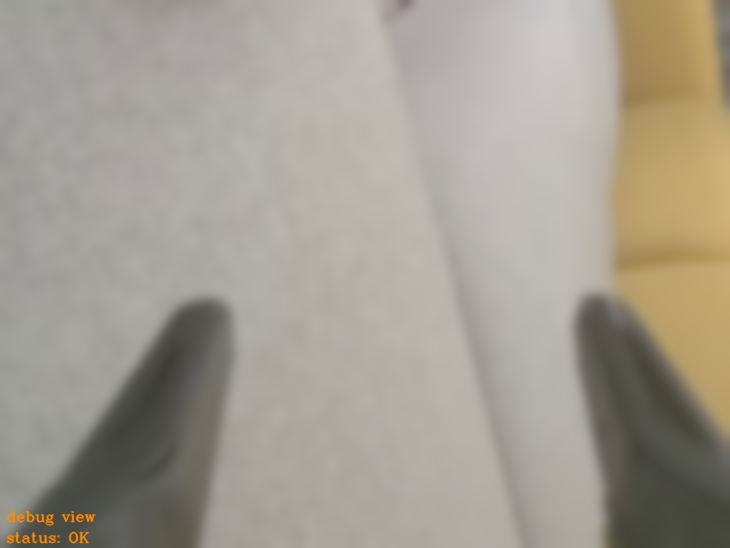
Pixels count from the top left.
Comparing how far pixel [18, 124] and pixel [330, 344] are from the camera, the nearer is pixel [18, 124].
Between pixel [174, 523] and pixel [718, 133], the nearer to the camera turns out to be pixel [174, 523].
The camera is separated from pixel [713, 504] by 2.9 inches.
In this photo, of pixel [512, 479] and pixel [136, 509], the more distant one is pixel [512, 479].
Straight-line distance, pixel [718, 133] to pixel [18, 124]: 100.8 inches.
